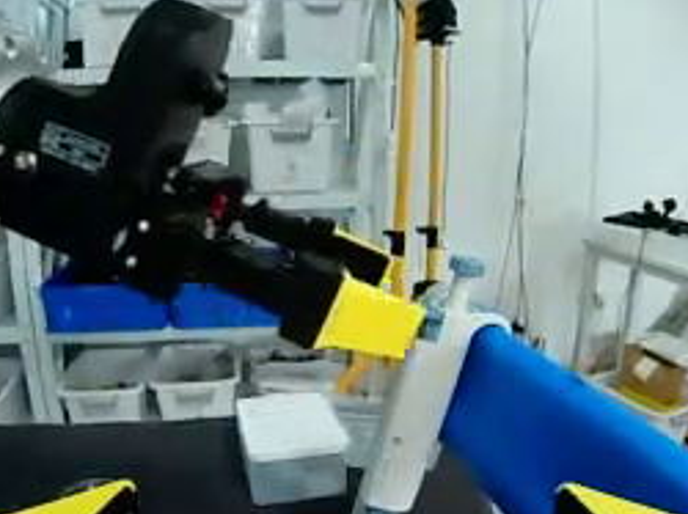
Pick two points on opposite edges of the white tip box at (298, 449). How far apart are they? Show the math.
Actual size ≈ 10.6 cm
Edge pixels: (243, 449), (348, 449)
Size in the image = 348 - 243 = 105 px
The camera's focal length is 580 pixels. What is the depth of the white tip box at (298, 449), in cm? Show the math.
Depth = focal length * actual size / size in the image = 580 * 10.6 / 105 = 58.6 cm
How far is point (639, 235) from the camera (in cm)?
212.1
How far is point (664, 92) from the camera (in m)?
2.677
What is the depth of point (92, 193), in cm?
20.7
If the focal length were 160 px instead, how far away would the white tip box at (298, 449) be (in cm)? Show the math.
Depth = focal length * actual size / size in the image = 160 * 10.6 / 105 = 16.2 cm
